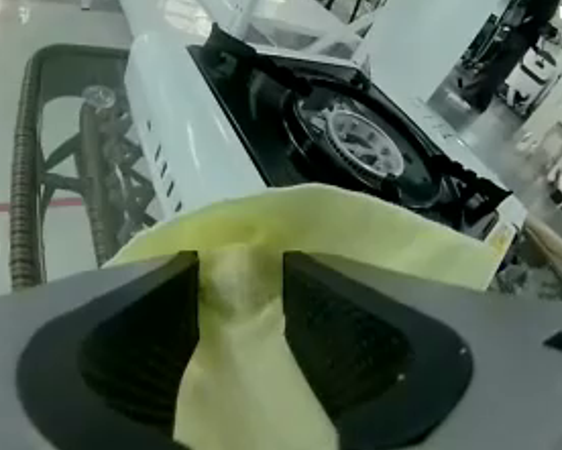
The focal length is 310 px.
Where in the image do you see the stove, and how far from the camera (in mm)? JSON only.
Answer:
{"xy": [357, 143], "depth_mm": 229}

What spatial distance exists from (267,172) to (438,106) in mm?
2675

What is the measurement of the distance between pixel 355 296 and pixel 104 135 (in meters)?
0.241

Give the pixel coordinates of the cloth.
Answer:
(245,363)

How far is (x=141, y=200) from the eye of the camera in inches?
8.67

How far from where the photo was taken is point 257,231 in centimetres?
11.0

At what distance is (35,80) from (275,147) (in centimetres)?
22.4

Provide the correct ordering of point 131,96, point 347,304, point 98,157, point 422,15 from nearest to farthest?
1. point 347,304
2. point 131,96
3. point 98,157
4. point 422,15

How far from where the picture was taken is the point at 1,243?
65.7cm

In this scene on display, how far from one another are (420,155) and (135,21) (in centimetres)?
152.7

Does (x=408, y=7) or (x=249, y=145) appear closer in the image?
(x=249, y=145)

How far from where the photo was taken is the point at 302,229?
11.1 centimetres

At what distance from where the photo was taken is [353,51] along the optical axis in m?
0.879

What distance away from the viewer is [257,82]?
194 millimetres

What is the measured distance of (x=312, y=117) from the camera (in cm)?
20.7

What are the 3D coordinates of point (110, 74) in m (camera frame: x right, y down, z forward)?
(-0.173, -0.141, 0.253)

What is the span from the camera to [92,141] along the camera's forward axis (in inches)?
8.68

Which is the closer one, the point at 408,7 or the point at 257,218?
the point at 257,218

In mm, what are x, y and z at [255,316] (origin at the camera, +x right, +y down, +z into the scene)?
(-9, 35, 121)
